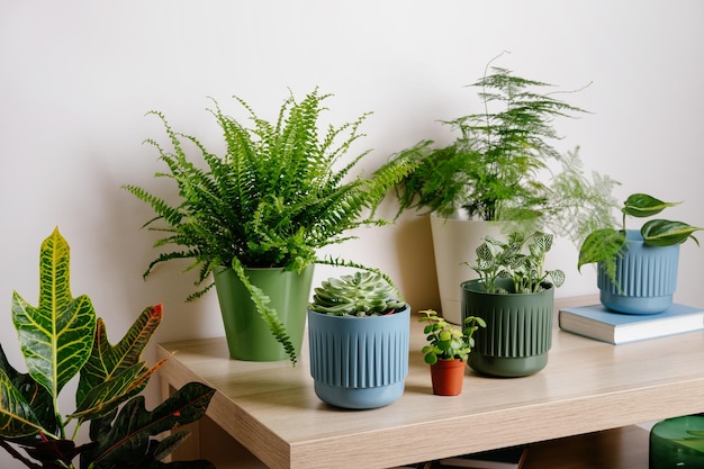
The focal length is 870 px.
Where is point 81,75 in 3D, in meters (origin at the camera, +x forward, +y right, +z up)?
(1.29, -0.40, 0.24)

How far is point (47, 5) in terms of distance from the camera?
49.7 inches

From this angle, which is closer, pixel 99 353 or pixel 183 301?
pixel 99 353

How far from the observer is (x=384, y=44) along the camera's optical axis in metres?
1.51

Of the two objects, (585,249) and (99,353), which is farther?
(585,249)

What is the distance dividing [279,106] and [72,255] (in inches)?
16.0

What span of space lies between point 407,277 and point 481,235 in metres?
0.21

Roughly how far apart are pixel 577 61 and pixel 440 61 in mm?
308

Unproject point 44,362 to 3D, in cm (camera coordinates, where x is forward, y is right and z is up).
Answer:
(99, -35, -15)

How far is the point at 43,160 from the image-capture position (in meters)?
1.29

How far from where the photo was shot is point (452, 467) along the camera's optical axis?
1.40m

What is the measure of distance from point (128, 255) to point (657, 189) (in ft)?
3.60

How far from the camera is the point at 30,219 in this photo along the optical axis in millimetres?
1289

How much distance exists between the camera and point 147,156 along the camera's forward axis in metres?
1.35

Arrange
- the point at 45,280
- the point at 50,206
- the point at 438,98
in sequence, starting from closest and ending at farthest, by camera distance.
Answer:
the point at 45,280 < the point at 50,206 < the point at 438,98

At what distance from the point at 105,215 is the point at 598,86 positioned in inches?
38.8

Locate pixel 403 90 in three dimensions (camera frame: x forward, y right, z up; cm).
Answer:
(154, 9, 26)

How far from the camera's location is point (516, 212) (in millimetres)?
1373

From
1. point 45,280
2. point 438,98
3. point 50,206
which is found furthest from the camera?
point 438,98

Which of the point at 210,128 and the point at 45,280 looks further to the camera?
the point at 210,128

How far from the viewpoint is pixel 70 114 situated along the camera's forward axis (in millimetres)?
1295

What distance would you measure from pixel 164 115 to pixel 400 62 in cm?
43

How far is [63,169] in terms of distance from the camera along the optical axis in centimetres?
130
